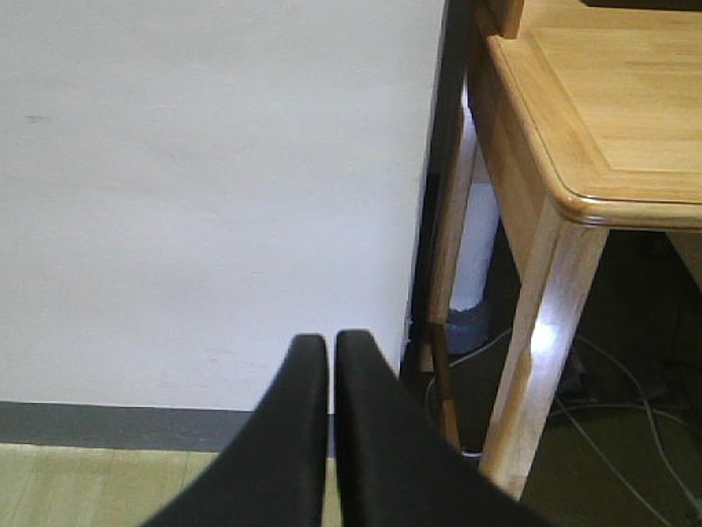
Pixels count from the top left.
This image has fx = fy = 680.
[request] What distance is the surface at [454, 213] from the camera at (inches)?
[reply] 42.9 in from the camera.
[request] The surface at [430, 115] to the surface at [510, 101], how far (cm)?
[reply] About 14.4 cm apart.
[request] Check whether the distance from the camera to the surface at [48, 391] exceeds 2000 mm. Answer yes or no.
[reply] No
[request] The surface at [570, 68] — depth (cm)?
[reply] Estimated at 65.9 cm.
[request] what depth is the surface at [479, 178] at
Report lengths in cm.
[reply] The surface at [479, 178] sits about 108.3 cm away.
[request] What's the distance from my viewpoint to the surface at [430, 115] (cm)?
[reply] Maybe 76.2 cm.
